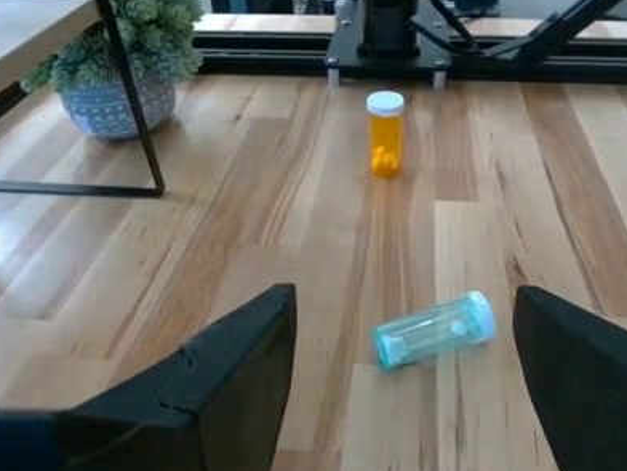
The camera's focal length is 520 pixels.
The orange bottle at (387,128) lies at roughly 0.376 m from the camera.
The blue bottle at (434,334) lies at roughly 0.271 m from the camera.
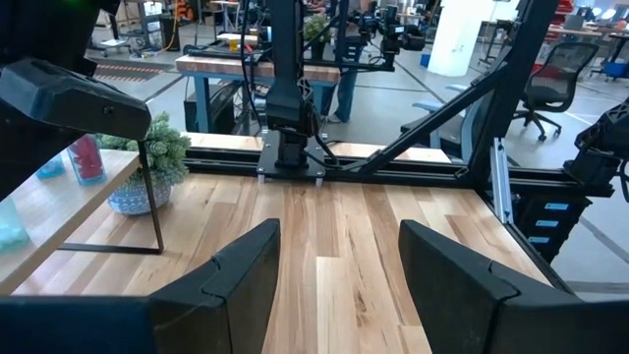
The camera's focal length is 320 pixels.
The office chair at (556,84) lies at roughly 3.226 m from the camera.
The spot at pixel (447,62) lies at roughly 4.325 m from the camera.
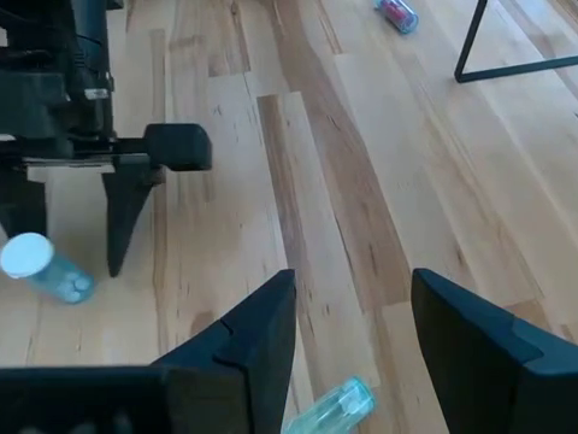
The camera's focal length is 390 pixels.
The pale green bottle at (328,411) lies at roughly 0.225 m from the camera.
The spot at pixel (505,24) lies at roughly 0.426 m from the camera.
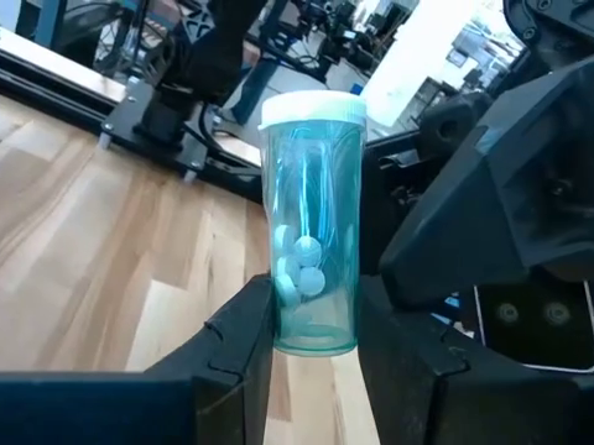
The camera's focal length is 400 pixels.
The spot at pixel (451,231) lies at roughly 0.102 m from the camera.
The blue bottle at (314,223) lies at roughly 0.100 m from the camera.
